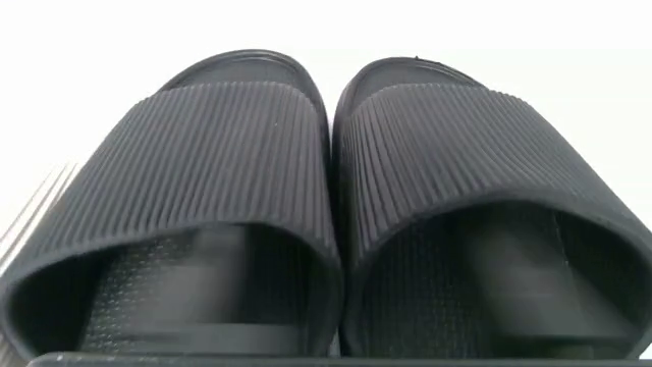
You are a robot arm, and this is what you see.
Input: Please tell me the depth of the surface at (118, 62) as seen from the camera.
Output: around 23.3 centimeters
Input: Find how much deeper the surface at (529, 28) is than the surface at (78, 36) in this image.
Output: around 3.8 centimeters
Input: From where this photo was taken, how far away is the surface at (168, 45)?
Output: around 23.4 centimeters
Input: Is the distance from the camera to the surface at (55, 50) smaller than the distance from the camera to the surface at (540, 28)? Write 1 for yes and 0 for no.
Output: 1
